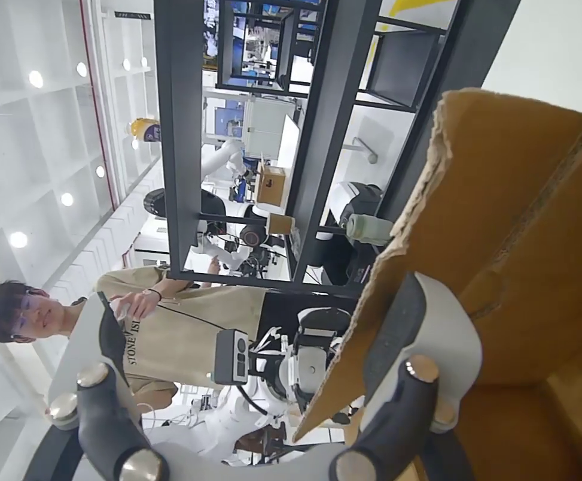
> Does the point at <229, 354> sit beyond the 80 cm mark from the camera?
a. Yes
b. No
b
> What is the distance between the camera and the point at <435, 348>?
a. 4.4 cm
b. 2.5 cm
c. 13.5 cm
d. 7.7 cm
d
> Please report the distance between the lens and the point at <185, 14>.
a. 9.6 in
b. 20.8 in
b
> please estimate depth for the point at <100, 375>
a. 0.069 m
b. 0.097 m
a
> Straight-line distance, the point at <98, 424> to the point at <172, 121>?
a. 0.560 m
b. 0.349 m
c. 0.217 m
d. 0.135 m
a
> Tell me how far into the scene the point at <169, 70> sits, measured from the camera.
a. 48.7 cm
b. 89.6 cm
a
